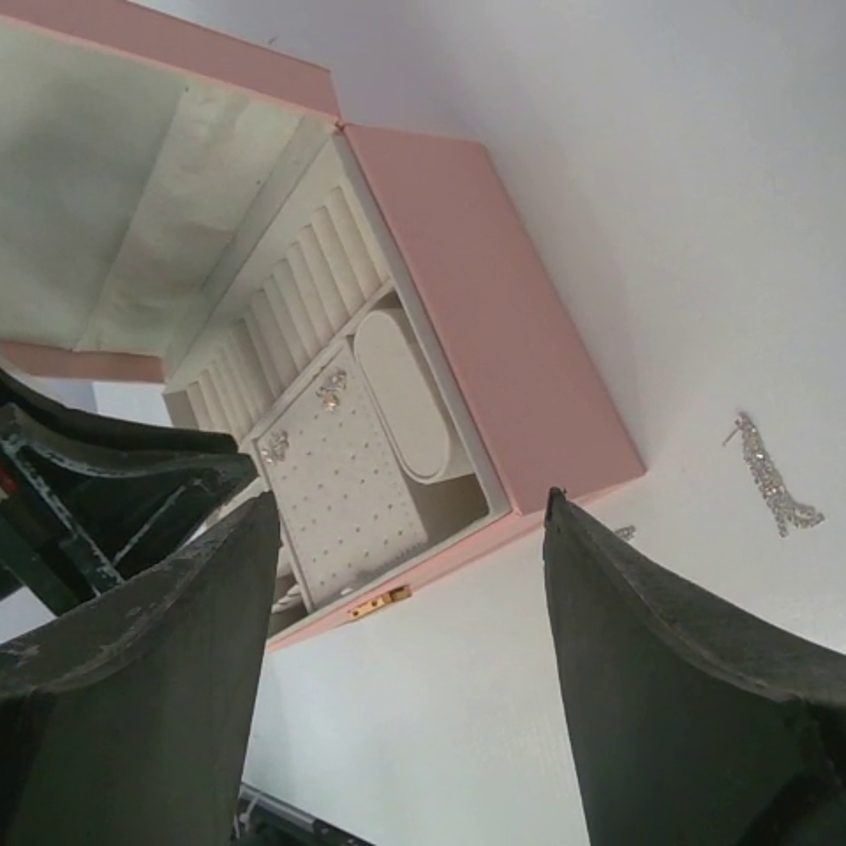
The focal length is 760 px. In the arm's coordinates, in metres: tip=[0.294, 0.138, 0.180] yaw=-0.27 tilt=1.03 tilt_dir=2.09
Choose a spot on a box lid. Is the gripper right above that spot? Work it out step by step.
Box lid: pixel (55, 140)
Going straight down, the gripper lands at: (797, 392)
Offset right in the image ≈ -0.227 m
Offset up in the image ≈ 0.089 m
Image right, in the arm's axes = (cos(yaw), sin(yaw)) = (cos(-0.27), sin(-0.27)) = (0.964, -0.267)
Image up, in the arm's axes = (-sin(yaw), cos(yaw)) = (0.267, 0.964)
Move = offset right × image right + offset up × image up = -0.227 × (0.964, -0.267) + 0.089 × (0.267, 0.964) = (-0.195, 0.146) m
New position = tip + move = (0.294, 0.138) + (-0.195, 0.146) = (0.099, 0.284) m
Distance to move = √((-0.195)² + 0.146²) = 0.244 m
Lined up (within 0.02 m)? 0.244 ≥ 0.02, so no
